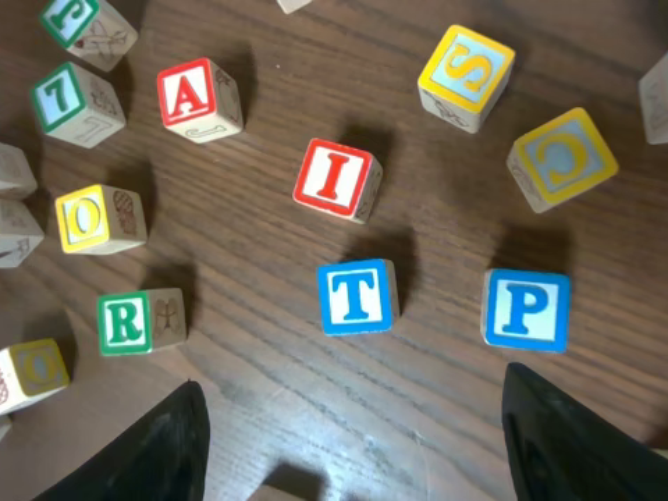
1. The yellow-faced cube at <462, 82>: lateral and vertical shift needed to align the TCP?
Move 0.049 m right and 0.056 m up.
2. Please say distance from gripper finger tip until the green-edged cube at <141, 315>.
Close to 0.156 m.
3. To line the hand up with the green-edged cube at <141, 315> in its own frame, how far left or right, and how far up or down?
It's 0.097 m left and 0.048 m down in the gripper's frame.
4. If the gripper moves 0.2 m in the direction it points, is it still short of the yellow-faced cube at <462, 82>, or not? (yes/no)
no
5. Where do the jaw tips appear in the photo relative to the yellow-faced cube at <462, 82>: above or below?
The jaw tips appear below the yellow-faced cube at <462, 82> in the photo.
